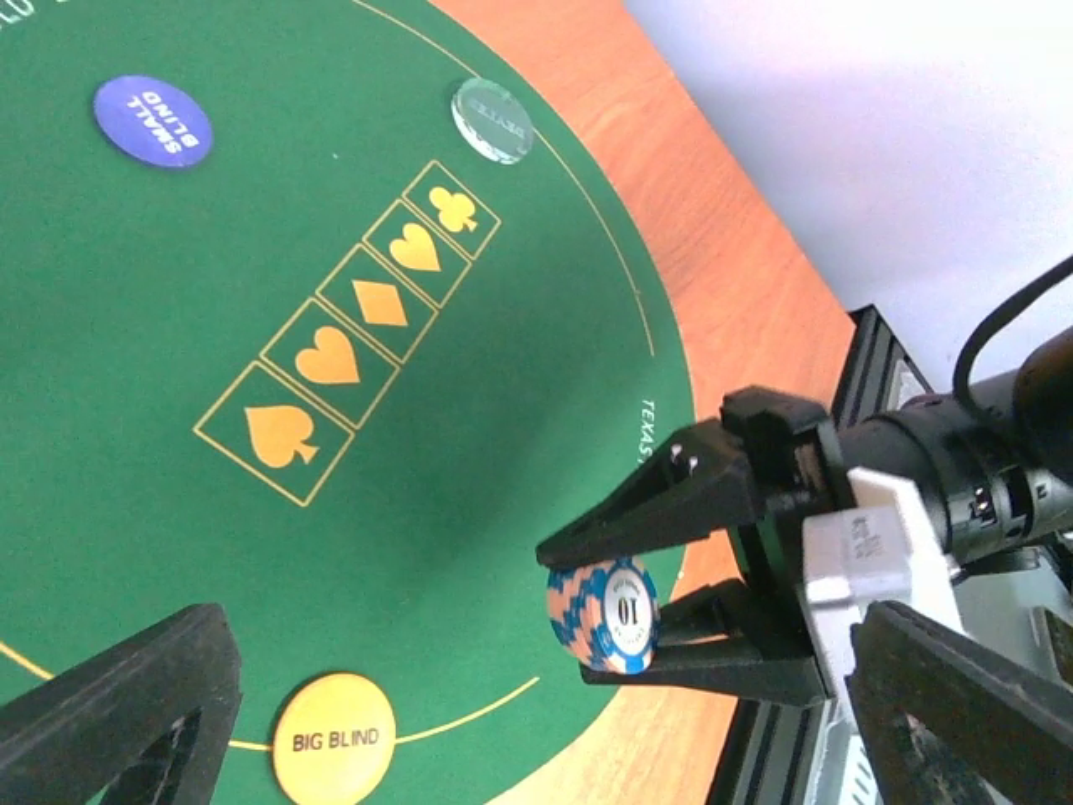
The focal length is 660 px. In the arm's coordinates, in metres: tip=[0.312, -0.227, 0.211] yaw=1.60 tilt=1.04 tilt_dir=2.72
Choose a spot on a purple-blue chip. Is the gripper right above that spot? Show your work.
Purple-blue chip: at (151, 118)
Spot straight below the gripper: (218, 692)
Error right in the picture ≈ -0.078 m
Error up in the picture ≈ 0.235 m
Picture right, in the arm's axes = (cos(yaw), sin(yaw)) = (cos(1.60), sin(1.60)) = (-0.029, 1.000)
Picture up, in the arm's axes = (-sin(yaw), cos(yaw)) = (-1.000, -0.029)
Move = error right × picture right + error up × picture up = -0.078 × (-0.029, 1.000) + 0.235 × (-1.000, -0.029) = (-0.233, -0.085) m
New position = tip + move = (0.312, -0.227) + (-0.233, -0.085) = (0.079, -0.312) m
Distance to move = √((-0.233)² + (-0.085)²) = 0.248 m
Lined up (within 0.02 m)? 0.248 ≥ 0.02, so no
